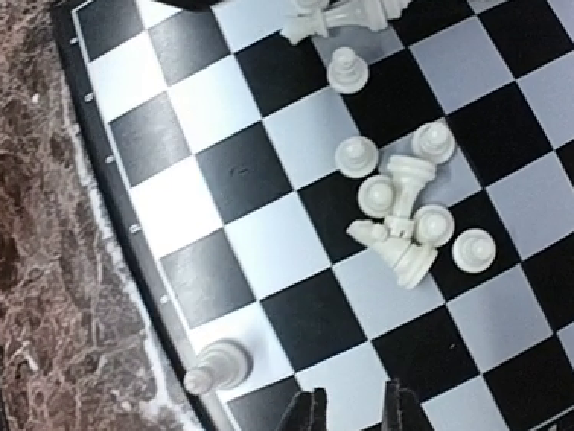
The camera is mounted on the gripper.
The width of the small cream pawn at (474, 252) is 16 millimetres.
